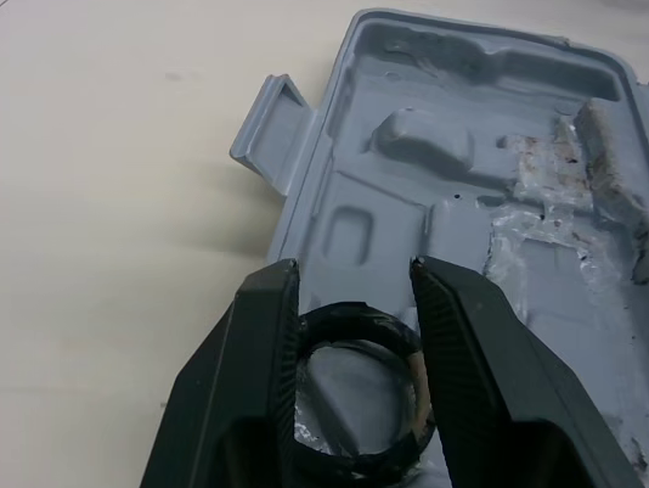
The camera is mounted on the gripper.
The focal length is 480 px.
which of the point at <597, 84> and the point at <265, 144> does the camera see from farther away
That would be the point at <597, 84>.
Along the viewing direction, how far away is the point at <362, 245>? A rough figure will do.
Around 6 in.
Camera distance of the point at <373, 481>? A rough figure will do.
About 4 in.
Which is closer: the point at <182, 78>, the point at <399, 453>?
The point at <399, 453>, by the look of it.
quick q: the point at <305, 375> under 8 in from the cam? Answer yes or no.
yes
